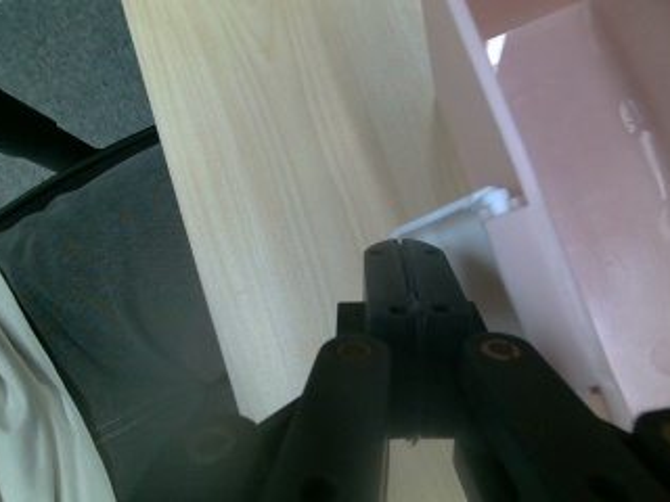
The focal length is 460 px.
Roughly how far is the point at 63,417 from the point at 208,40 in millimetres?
252

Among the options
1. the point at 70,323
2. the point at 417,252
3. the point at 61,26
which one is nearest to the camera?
the point at 417,252

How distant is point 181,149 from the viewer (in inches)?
9.56

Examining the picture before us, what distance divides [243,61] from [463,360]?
210 mm

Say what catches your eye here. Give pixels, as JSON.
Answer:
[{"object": "small white plastic latch", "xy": [463, 212]}]

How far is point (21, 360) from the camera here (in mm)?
310

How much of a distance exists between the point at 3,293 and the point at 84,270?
0.189 feet

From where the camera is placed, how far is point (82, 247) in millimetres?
329

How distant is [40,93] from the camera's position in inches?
43.76

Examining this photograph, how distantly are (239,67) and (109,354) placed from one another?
21.5cm

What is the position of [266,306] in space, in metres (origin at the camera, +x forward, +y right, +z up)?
(0.226, -0.033, -0.027)

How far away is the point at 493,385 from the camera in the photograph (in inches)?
2.52

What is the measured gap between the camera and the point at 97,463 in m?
0.30

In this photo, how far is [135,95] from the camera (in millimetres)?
1039

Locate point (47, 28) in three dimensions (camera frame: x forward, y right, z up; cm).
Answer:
(111.2, -68.1, 53.0)

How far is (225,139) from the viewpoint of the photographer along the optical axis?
0.24 meters

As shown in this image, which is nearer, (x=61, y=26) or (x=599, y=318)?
(x=599, y=318)
